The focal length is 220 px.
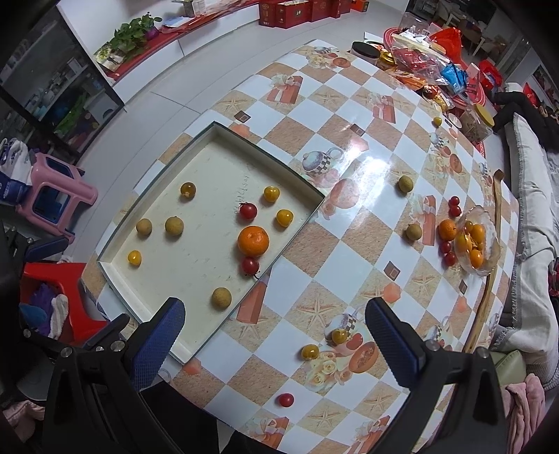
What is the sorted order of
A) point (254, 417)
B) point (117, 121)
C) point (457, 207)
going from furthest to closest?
point (117, 121) > point (457, 207) > point (254, 417)

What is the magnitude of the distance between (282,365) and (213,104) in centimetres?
45.0

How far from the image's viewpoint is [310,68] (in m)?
0.362

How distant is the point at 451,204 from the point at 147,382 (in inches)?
18.66

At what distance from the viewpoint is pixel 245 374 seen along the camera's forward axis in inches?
10.18

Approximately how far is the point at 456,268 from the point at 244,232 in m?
0.370

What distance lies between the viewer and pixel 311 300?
0.915 feet

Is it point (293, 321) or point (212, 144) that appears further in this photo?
point (212, 144)

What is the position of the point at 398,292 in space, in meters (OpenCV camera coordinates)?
(0.186, 0.081, 0.278)

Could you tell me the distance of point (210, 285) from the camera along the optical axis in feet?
0.915

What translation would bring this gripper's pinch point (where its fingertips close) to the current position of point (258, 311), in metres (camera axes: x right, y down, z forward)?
(-0.023, 0.062, 0.148)

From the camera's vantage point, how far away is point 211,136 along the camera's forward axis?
31.4 cm

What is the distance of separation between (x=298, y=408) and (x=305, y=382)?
0.161ft

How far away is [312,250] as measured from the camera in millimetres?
293

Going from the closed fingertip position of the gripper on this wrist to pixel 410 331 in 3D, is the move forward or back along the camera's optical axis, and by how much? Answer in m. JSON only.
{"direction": "back", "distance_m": 0.055}

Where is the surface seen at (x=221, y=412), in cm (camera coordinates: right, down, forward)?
(-8.1, 26.9, 24.2)

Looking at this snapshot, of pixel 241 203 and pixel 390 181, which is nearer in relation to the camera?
pixel 241 203

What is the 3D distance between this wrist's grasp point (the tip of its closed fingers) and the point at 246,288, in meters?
0.159

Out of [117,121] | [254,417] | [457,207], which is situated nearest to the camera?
[254,417]

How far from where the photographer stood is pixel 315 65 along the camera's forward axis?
36.5 cm

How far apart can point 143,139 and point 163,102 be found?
300 mm

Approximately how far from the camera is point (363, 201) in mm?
305

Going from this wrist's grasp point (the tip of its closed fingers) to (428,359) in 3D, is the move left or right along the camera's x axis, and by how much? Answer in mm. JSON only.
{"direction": "right", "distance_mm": 59}

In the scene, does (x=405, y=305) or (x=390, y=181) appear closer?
(x=405, y=305)

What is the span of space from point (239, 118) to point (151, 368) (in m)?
0.376

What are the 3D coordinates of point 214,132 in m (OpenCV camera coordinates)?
(-0.097, -0.173, 0.312)

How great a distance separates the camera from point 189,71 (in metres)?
1.091
